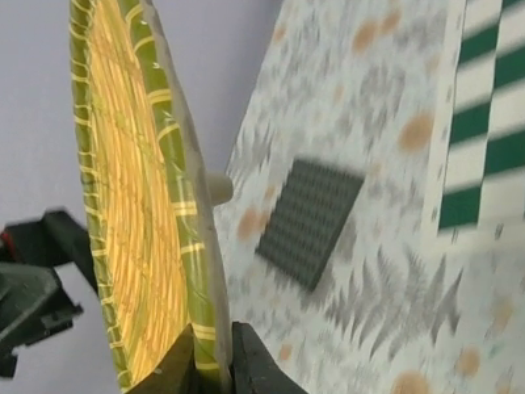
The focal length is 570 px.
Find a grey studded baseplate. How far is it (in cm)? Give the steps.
Pixel: (307, 202)
Opposite edges: (283, 273), (332, 164)
Size in pixels = √((332 - 283)² + (273 - 164)²) = 120 px
Actual size ≈ 12.7 cm
Depth = focal length × actual size / size in pixels = 570 × 12.7 / 120 = 60.3 cm
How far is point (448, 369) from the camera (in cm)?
41.2
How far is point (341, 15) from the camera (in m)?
0.69
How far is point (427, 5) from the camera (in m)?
0.55
